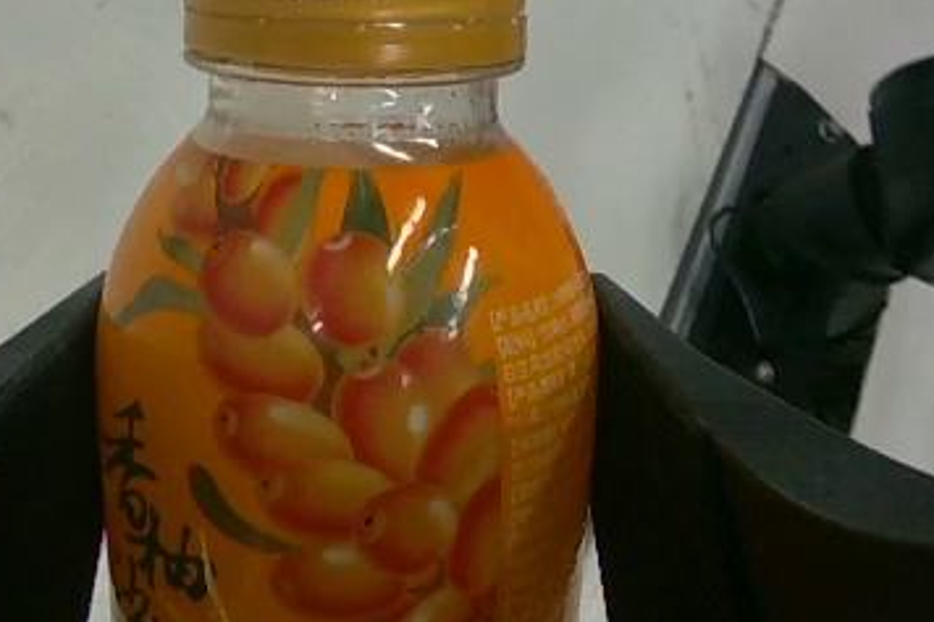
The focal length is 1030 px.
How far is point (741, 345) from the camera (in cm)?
48.3
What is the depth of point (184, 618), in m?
0.082
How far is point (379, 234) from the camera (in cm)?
10.5
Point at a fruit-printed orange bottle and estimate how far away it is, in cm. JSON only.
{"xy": [347, 316], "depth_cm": 10.3}
